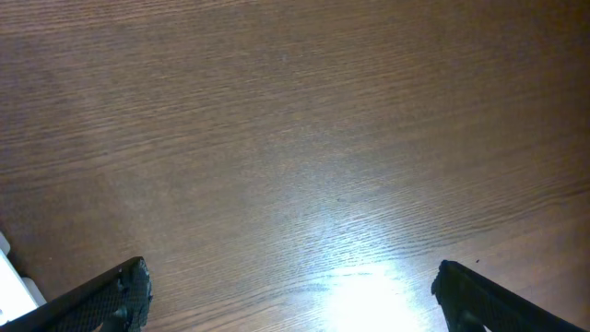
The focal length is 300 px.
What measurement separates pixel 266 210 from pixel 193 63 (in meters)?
0.139

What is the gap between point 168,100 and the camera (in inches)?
9.26

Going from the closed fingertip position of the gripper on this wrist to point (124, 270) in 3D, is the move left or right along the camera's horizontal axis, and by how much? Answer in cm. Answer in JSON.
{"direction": "left", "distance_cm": 4.6}

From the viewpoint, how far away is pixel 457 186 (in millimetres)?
324

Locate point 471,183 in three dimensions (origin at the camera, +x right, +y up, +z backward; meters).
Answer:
(0.198, -0.021, -0.328)

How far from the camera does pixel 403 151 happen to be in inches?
11.73

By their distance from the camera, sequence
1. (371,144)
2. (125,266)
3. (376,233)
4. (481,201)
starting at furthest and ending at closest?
(481,201) → (376,233) → (371,144) → (125,266)

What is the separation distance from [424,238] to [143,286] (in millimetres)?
305

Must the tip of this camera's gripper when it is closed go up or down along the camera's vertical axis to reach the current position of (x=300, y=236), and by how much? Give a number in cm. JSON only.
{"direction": "down", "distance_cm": 3.4}

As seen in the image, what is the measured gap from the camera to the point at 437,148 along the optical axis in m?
0.308

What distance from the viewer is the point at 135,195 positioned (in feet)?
0.793

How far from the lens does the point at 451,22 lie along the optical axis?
0.285m

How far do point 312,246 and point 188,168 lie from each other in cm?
13.8

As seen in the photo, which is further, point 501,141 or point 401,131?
point 501,141

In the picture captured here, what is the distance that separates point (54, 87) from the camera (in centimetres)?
21.4

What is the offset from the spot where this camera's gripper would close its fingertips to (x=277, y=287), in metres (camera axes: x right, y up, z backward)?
(-0.015, -0.084, -0.196)

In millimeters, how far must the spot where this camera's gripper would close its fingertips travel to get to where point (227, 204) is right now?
177

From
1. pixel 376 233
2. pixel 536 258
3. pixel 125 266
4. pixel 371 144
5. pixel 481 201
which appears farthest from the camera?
pixel 536 258

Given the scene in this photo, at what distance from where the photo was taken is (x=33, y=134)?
0.216m

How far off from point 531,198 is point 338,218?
251 mm

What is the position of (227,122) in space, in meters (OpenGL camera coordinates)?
(-0.054, 0.036, -0.250)

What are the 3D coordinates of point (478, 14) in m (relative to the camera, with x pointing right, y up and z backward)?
(0.184, 0.148, -0.291)

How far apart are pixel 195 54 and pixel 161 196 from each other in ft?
0.388

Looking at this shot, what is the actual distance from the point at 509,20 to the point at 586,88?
141mm

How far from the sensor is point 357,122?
279 millimetres

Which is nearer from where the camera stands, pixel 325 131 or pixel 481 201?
pixel 325 131

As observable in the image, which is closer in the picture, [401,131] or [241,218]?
[241,218]
